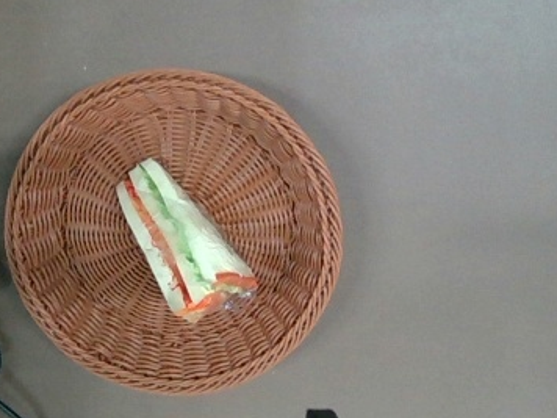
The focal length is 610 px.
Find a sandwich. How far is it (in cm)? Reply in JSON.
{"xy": [202, 276], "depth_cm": 46.2}
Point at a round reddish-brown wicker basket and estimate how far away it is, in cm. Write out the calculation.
Location: (226, 141)
Edges: (8, 201), (340, 261)
Size in the image = sqrt((340 - 8)**2 + (261 - 201)**2) = 337 px
True size ~ 29.3 cm
Depth = focal length * true size / size in the image = 610 * 29.3 / 337 = 53.0 cm
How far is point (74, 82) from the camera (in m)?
0.558
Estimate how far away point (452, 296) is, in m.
0.577
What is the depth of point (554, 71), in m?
0.531
